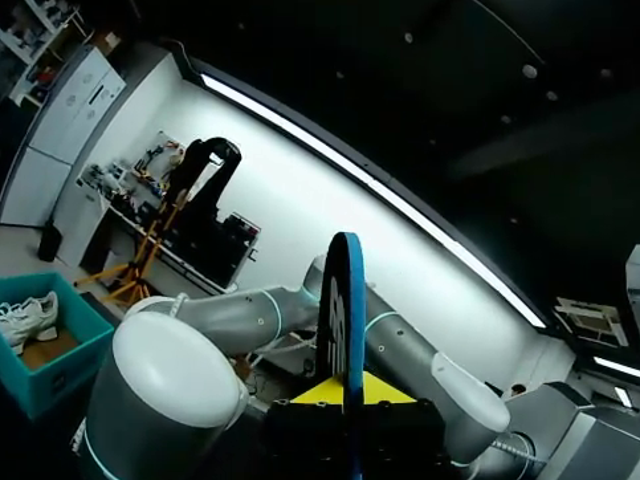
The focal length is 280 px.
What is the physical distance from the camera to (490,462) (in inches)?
10.32

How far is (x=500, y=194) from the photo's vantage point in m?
2.796

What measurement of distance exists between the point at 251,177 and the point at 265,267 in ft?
3.422

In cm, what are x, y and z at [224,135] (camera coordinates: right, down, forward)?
(-118.1, -127.2, 311.7)

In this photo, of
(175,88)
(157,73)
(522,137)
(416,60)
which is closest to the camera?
(522,137)

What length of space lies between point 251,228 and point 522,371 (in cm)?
482.6

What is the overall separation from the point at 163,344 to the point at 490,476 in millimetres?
481

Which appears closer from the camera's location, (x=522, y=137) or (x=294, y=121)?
(x=522, y=137)

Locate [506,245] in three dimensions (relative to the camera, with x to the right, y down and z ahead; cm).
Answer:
(246.9, 3.0, 313.3)

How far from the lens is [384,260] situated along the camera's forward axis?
10.785ft

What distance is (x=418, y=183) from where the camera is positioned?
3.069m

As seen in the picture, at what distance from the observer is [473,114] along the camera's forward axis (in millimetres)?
2128

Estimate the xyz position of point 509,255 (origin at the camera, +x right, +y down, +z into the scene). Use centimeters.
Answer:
(253.0, 15.6, 314.1)

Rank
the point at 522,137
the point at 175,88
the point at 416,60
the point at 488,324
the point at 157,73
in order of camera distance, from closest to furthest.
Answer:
the point at 522,137 → the point at 416,60 → the point at 157,73 → the point at 175,88 → the point at 488,324

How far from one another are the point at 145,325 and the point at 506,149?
2418 millimetres

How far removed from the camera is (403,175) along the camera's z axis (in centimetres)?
304.9

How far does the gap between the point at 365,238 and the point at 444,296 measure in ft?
4.406

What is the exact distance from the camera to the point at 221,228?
8.699 feet

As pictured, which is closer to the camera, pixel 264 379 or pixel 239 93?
pixel 239 93

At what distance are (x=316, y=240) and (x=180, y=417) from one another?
10.070ft

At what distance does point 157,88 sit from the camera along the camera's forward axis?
8.964 ft

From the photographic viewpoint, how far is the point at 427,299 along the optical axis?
3.336 m

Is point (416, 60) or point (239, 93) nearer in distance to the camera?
point (416, 60)
